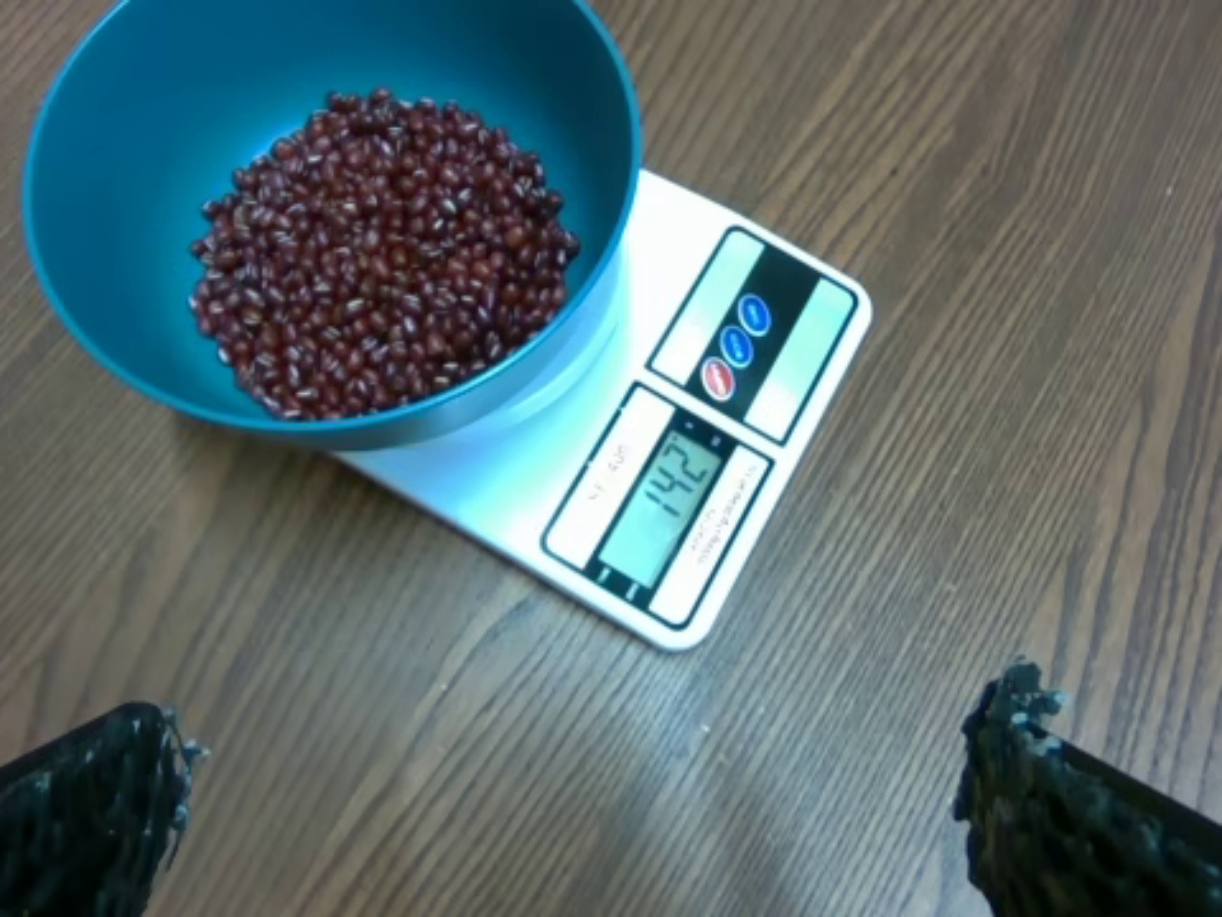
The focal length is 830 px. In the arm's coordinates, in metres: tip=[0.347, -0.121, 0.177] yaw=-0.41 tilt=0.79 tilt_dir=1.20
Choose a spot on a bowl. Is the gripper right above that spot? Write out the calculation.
Bowl: pixel (123, 306)
Spot straight below the gripper: (598, 752)
Gap right in the picture ≈ -0.137 m
Gap up in the picture ≈ 0.120 m
Picture right, in the arm's axes = (cos(yaw), sin(yaw)) = (cos(-0.41), sin(-0.41)) = (0.917, -0.399)
Picture up, in the arm's axes = (-sin(yaw), cos(yaw)) = (0.399, 0.917)
Move = gap right × picture right + gap up × picture up = -0.137 × (0.917, -0.399) + 0.120 × (0.399, 0.917) = (-0.078, 0.165) m
Target = tip + move = (0.347, -0.121) + (-0.078, 0.165) = (0.269, 0.044) m
Distance to move = √((-0.078)² + 0.165²) = 0.183 m
Lined up (within 0.02 m)? 0.183 ≥ 0.02, so no
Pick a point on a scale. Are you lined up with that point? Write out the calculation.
Scale: pixel (744, 421)
Spot straight below the gripper: (598, 752)
Gap right in the picture ≈ 0.050 m
Gap up in the picture ≈ 0.108 m
Picture right, in the arm's axes = (cos(yaw), sin(yaw)) = (cos(-0.41), sin(-0.41)) = (0.917, -0.399)
Picture up, in the arm's axes = (-sin(yaw), cos(yaw)) = (0.399, 0.917)
Move = gap right × picture right + gap up × picture up = 0.050 × (0.917, -0.399) + 0.108 × (0.399, 0.917) = (0.089, 0.079) m
Target = tip + move = (0.347, -0.121) + (0.089, 0.079) = (0.436, -0.042) m
Distance to move = √(0.089² + 0.079²) = 0.119 m
Lined up (within 0.02 m)? 0.119 ≥ 0.02, so no
